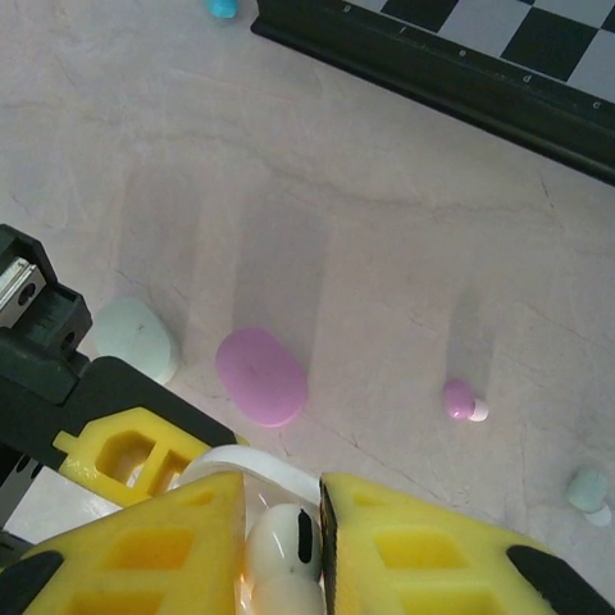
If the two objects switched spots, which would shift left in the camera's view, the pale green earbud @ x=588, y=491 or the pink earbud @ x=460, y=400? the pale green earbud
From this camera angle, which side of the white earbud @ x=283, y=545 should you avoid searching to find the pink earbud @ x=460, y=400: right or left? left
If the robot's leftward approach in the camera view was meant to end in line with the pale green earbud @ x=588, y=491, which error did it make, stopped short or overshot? overshot
